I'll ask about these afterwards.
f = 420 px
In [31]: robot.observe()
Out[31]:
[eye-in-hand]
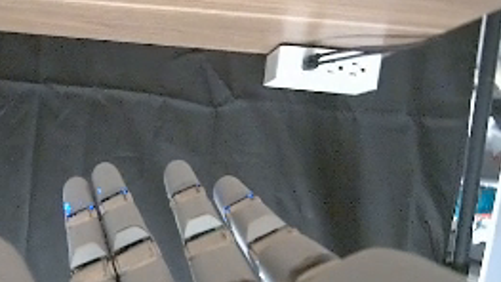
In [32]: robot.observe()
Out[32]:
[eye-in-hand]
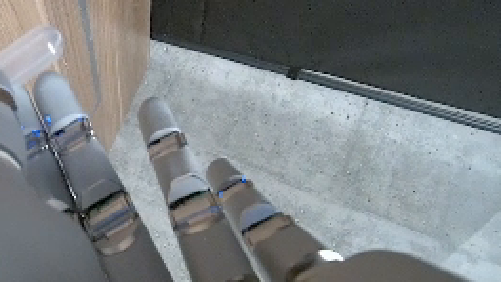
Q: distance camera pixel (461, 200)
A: 104.9 cm
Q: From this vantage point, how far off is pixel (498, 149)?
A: 108.6 cm
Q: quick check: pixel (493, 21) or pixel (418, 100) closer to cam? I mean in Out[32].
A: pixel (493, 21)
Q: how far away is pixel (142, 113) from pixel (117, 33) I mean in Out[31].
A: 12.0 cm
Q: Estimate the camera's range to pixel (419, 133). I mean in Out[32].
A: 107.1 cm
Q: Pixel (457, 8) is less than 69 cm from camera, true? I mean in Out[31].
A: yep
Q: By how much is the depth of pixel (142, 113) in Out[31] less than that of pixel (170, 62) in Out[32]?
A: 36.6 cm
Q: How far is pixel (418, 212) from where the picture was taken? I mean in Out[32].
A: 103.0 cm
